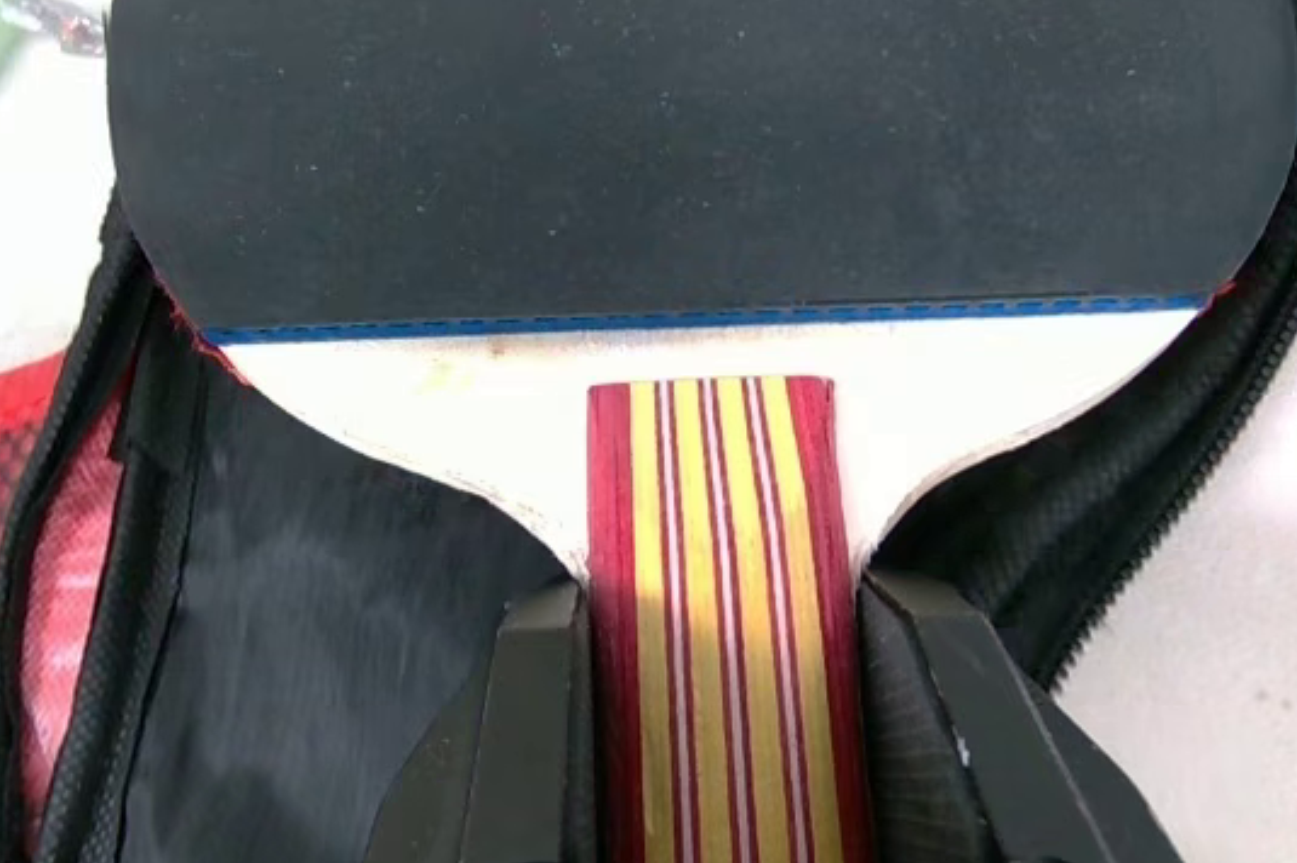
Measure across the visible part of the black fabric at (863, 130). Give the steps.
Real size ~ 14.4 cm
Edges: (112, 130), (1295, 130)
Size in the image = 1295 - 112 = 1183 px
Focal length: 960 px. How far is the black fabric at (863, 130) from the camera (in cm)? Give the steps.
Distance = focal length * real size / size in the image = 960 * 14.4 / 1183 = 11.7 cm
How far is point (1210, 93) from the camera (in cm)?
11.0
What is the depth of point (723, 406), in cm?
9.8
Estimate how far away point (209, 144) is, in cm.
11.8
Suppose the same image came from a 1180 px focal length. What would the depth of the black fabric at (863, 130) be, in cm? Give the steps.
Distance = focal length * real size / size in the image = 1180 * 14.4 / 1183 = 14.4 cm
